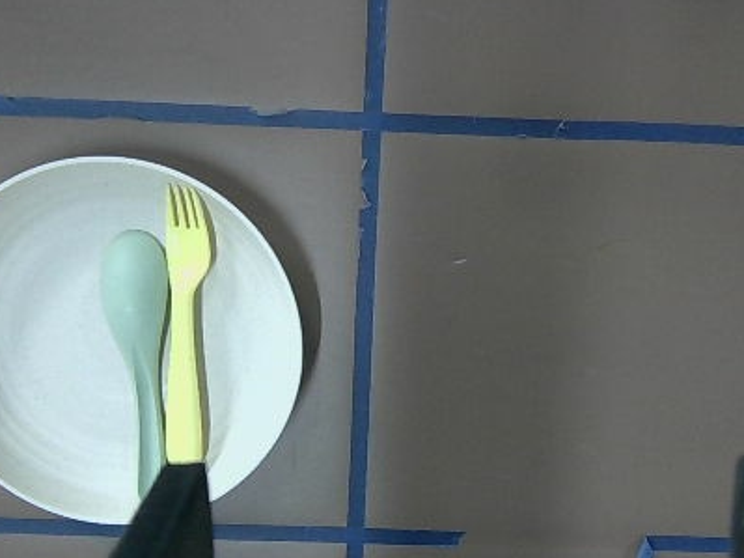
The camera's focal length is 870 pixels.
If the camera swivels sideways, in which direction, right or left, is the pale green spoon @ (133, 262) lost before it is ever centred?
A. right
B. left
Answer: A
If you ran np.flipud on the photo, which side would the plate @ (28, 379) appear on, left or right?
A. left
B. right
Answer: A
